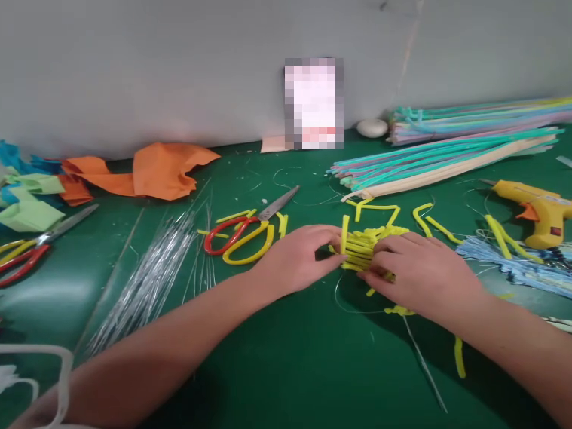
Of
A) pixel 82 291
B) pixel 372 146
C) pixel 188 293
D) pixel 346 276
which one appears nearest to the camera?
pixel 346 276

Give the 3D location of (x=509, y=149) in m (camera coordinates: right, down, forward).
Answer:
(0.326, -0.124, 0.338)

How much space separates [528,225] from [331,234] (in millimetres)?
263

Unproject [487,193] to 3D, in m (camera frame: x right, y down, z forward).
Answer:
(0.291, -0.040, 0.328)

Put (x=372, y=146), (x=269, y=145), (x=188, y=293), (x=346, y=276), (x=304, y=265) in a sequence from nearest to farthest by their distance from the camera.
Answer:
(x=304, y=265), (x=346, y=276), (x=188, y=293), (x=372, y=146), (x=269, y=145)

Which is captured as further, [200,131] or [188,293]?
[200,131]

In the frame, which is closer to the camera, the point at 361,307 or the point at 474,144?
the point at 361,307

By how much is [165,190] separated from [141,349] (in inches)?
13.22

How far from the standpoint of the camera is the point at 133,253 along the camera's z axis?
0.40 meters

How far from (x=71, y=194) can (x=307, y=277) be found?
21.61 inches

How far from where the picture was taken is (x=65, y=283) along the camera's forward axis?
0.38m

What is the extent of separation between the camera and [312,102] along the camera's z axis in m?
0.44

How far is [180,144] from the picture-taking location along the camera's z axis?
1.777ft

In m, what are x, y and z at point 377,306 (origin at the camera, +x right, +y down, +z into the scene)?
(0.104, 0.139, 0.245)

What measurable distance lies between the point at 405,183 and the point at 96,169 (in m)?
0.57

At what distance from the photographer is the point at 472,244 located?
0.909 feet

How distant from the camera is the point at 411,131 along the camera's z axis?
413 millimetres

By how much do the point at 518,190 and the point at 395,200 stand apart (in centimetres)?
15.3

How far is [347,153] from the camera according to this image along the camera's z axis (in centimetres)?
45.9

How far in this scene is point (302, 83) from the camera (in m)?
0.44

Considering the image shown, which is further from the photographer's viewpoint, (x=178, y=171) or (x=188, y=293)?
(x=178, y=171)

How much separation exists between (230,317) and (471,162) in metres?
0.42

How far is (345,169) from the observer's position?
1.216ft
